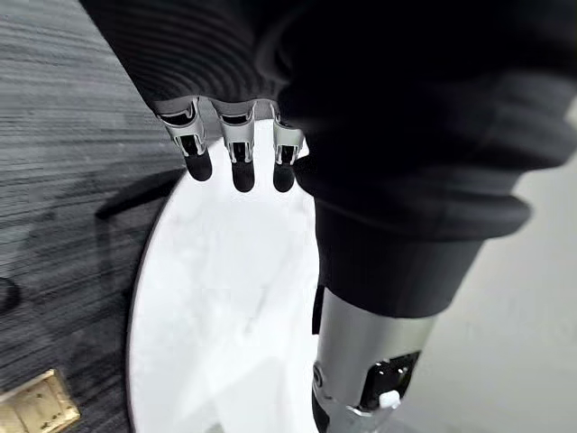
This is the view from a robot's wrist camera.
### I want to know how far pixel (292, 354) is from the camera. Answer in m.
Approximately 0.442 m.

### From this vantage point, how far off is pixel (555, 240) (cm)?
Approximately 61.4 cm.

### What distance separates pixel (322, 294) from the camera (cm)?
Approximately 7.0 cm.

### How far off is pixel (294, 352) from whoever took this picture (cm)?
Approximately 44.6 cm.

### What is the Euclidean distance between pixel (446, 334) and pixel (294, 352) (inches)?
Approximately 23.9 in.

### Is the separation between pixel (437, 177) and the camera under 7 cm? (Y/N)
Y.

